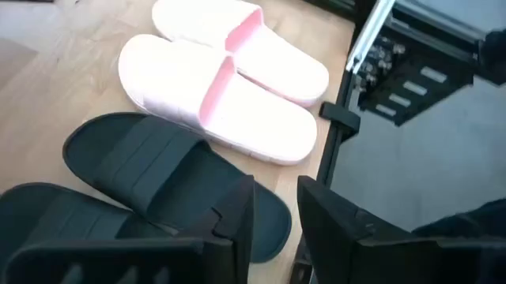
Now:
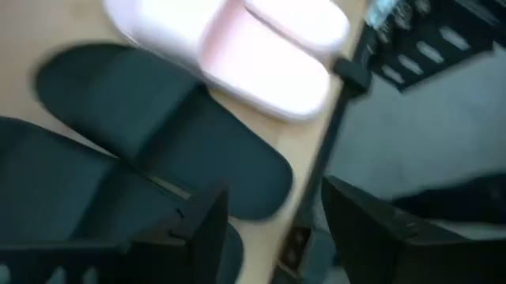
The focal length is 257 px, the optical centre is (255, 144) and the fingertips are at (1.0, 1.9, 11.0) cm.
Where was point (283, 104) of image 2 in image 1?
[277, 150]
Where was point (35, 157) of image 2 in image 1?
[65, 216]
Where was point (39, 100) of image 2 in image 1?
[69, 166]
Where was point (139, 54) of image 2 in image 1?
[149, 120]
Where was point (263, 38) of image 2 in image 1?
[254, 95]
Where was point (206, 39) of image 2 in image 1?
[205, 101]
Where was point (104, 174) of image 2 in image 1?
[122, 225]
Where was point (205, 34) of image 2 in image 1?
[204, 97]
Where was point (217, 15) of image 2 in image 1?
[214, 81]
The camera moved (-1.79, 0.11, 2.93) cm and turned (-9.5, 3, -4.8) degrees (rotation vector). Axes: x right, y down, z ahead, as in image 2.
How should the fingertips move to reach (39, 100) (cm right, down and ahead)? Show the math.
Match in image 1: (69, 166)
Lens distortion: small
With the camera's turn undone = (69, 166) rotated by (9.5, -3, 4.8) degrees = (47, 106)
Disparity in x = 47 - 39 = 8 px, too small to triangulate
Depth by eye ≈ 20.3 cm
Right of the camera ≈ -17.3 cm
Down from the camera ≈ -3.5 cm
Offset = (right, down, depth) - fingertips = (-17.3, -3.5, 20.3) - (1.0, 1.9, 11.0) = (-18.3, -5.4, 9.3) cm
Would the fingertips close on that exact spot? no
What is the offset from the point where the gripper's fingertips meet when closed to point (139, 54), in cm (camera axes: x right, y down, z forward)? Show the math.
Match in image 1: (149, 120)
Lens distortion: small, but the point shifts too little to triangulate reliably
Depth by eye ≈ 21.2 cm
Right of the camera ≈ -9.6 cm
Down from the camera ≈ -7.6 cm
Offset = (right, down, depth) - fingertips = (-9.6, -7.6, 21.2) - (1.0, 1.9, 11.0) = (-10.6, -9.5, 10.2) cm
Would the fingertips close on that exact spot? no
